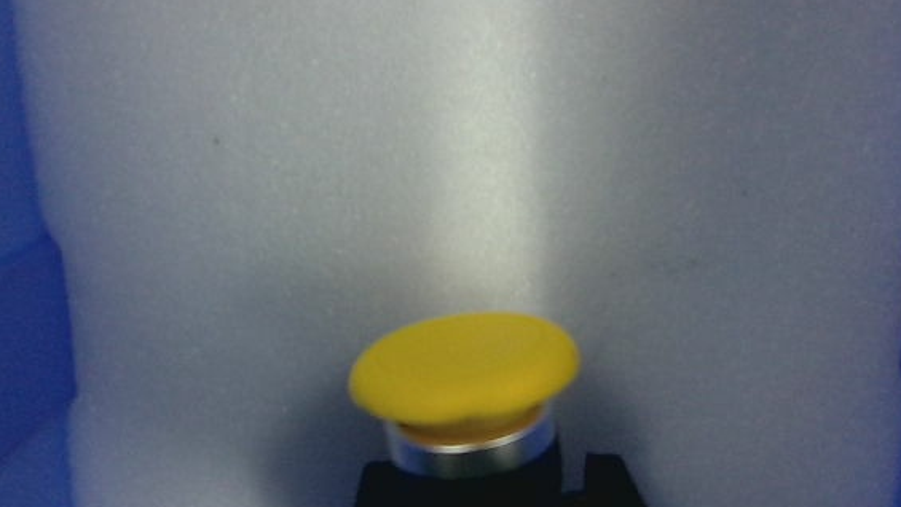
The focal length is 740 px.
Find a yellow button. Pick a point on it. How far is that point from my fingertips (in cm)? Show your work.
Where the fingertips would meet: pixel (491, 504), depth ~ 16.0 cm
Yellow button: pixel (463, 377), depth ~ 12.7 cm
Ahead = object depth - fingertip depth = 12.7 - 16.0 = -3.3 cm
Right of the fingertips ~ -0.7 cm
Down from the fingertips ~ -3.4 cm
Distance = sqrt(ahead**2 + right**2 + down**2) = sqrt((-3.3)**2 + (-0.7)**2 + (-3.4)**2) = 4.8 cm
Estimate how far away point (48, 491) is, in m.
0.14
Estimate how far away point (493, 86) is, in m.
0.14
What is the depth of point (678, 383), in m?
0.15
